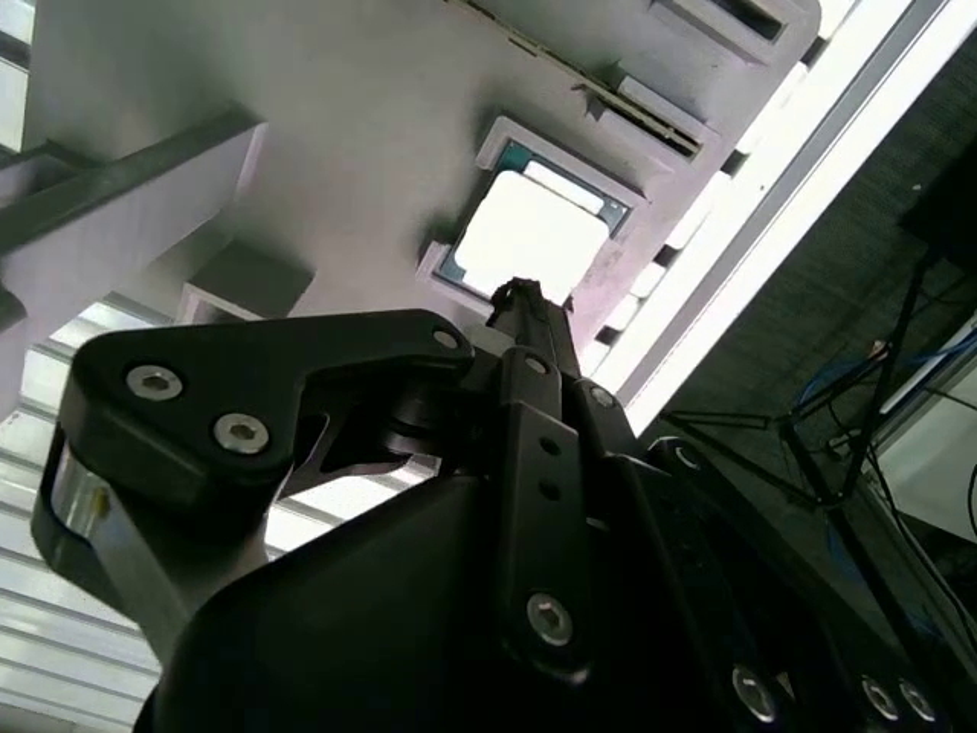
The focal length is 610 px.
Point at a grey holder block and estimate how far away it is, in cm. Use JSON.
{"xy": [241, 286], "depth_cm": 20.8}
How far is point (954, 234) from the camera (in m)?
1.016
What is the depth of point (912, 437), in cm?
113.4
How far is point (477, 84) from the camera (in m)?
0.196
